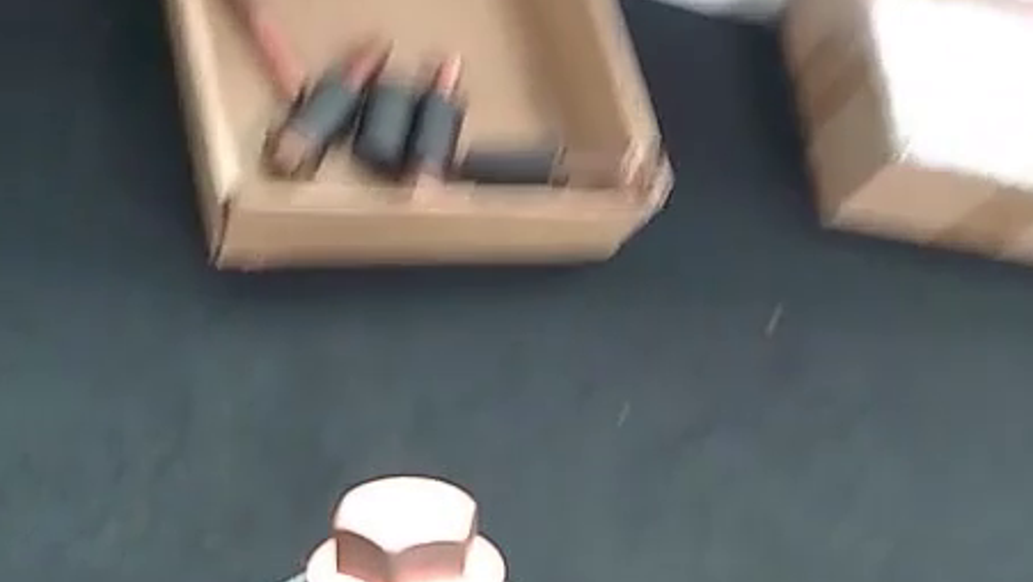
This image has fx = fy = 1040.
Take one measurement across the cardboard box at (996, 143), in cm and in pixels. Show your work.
Real span ≈ 11.9 cm
Opposite edges: (976, 251), (1023, 1)
Apparent span = √((1023 − 976)² + (251 − 1)²) = 254 px
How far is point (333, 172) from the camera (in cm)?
35.2
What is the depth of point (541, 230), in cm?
35.6
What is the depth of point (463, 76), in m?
0.38
